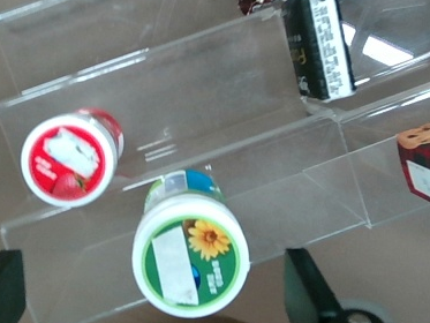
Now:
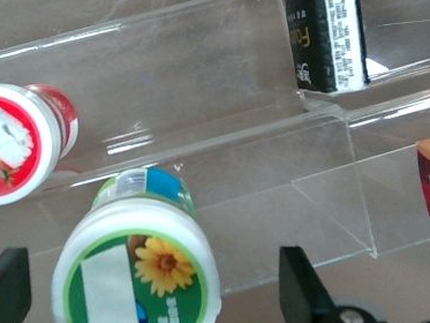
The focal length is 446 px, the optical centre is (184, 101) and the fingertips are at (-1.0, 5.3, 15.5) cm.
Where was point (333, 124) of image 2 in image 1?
[328, 125]
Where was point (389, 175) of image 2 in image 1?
[378, 161]
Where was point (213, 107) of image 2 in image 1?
[232, 115]
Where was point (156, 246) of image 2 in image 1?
[202, 226]
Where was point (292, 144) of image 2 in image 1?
[296, 143]
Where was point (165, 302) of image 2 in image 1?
[211, 264]
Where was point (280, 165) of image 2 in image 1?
[288, 160]
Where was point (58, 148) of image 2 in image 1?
[115, 160]
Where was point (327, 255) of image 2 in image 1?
[332, 228]
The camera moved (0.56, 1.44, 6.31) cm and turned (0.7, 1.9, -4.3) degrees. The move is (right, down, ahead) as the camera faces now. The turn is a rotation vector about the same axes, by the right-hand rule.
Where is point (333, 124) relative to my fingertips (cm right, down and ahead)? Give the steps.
Same point in image 1: (328, 125)
Lens distortion: small
With the camera's turn undone = (328, 125) rotated by (-0.7, -1.9, 4.3) degrees = (310, 140)
Disparity in x = 310 - 333 = -23 px
Pixels from centre = 310 - 184 = 126 px
Depth = (focal length · move right - pixels from centre · move ahead) / disparity = (446 · 0.56 - 126 · 6.31) / (-23) = (249.76 - 795.06) / (-23) = -545.3 / (-23) = 23.7 cm
Right of the camera = (x - centre x) · depth / focal length = (333 - 184) · 23.7 / 446 = 7.9 cm
Down from the camera = (y - centre y) · depth / focal length = (124 - 101) · 23.7 / 446 = 1.2 cm
Offset = (right, down, depth) - fingertips = (7.9, 1.2, 23.7) - (-1.0, 5.3, 15.5) = (8.9, -4.1, 8.2) cm
Between the fingers? no
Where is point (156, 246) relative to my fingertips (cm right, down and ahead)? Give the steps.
Same point in image 1: (202, 226)
Lens distortion: small
With the camera's turn undone = (202, 226) rotated by (-0.7, -1.9, 4.3) degrees = (178, 232)
Disparity in x = 178 - 156 = 22 px
Pixels from centre = 178 - 184 = -6 px
Depth = (focal length · move right - pixels from centre · move ahead) / disparity = (446 · 0.56 - (-6) · 6.31) / 22 = (249.76 - (-37.86)) / 22 = 287.62 / 22 = 13.1 cm
Right of the camera = (x - centre x) · depth / focal length = (156 - 184) · 13.1 / 446 = -0.8 cm
Down from the camera = (y - centre y) · depth / focal length = (246 - 101) · 13.1 / 446 = 4.3 cm
Offset = (right, down, depth) - fingertips = (-0.8, 4.3, 13.1) - (-1.0, 5.3, 15.5) = (0.2, -1.0, -2.4) cm
Between the fingers? maybe
